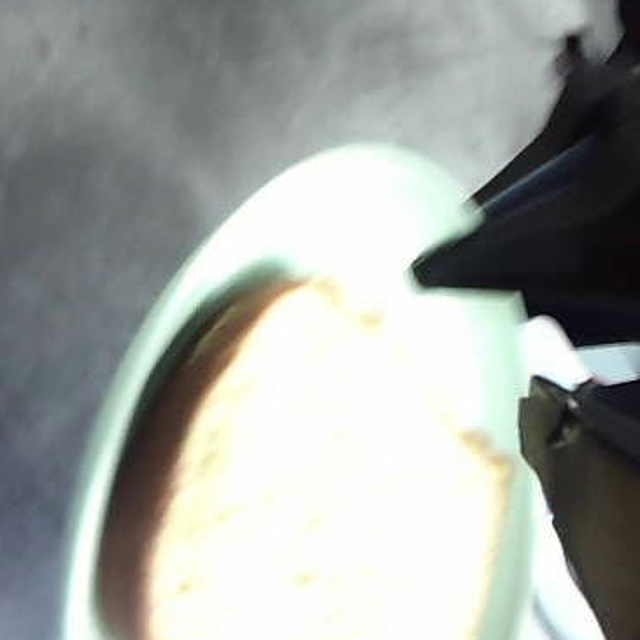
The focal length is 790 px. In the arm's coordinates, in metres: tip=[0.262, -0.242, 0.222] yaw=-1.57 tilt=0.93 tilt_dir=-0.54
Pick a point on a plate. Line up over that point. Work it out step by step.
Plate: pixel (127, 419)
Spot straight below the gripper: (207, 420)
Offset right in the image ≈ -0.013 m
Offset up in the image ≈ 0.000 m
Image right, in the arm's axes = (cos(yaw), sin(yaw)) = (cos(-1.57), sin(-1.57)) = (0.001, -1.000)
Image up, in the arm's axes = (-sin(yaw), cos(yaw)) = (1.000, 0.001)
Move = offset right × image right + offset up × image up = -0.013 × (0.001, -1.000) + 0.000 × (1.000, 0.001) = (0.000, 0.013) m
New position = tip + move = (0.262, -0.242) + (0.000, 0.013) = (0.262, -0.229) m
Length of the move = √(0.000² + 0.013²) = 0.013 m
Lined up already (within 0.02 m)? 0.013 < 0.02, so yes
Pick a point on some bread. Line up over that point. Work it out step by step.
Bread: pixel (320, 509)
Spot straight below the gripper: (207, 420)
Offset right in the image ≈ 0.032 m
Offset up in the image ≈ -0.013 m
Image right, in the arm's axes = (cos(yaw), sin(yaw)) = (cos(-1.57), sin(-1.57)) = (0.001, -1.000)
Image up, in the arm's axes = (-sin(yaw), cos(yaw)) = (1.000, 0.001)
Move = offset right × image right + offset up × image up = 0.032 × (0.001, -1.000) + (-0.013) × (1.000, 0.001) = (-0.013, -0.032) m
New position = tip + move = (0.262, -0.242) + (-0.013, -0.032) = (0.249, -0.274) m
Length of the move = √((-0.013)² + (-0.032)²) = 0.035 m
Lined up already (within 0.02 m)? 0.035 ≥ 0.02, so no
